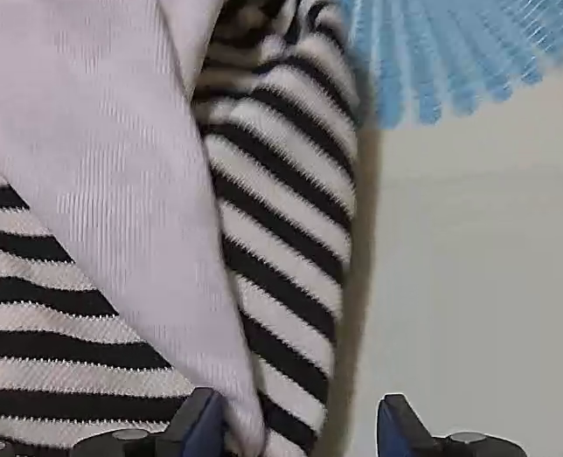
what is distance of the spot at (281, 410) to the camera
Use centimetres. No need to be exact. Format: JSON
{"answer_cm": 15}

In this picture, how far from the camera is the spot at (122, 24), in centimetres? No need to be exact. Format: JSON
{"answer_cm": 18}

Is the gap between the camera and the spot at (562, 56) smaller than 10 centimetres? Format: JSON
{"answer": false}

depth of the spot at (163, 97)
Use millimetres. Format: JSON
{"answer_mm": 176}

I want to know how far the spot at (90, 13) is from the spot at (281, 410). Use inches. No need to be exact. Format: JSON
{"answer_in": 5}

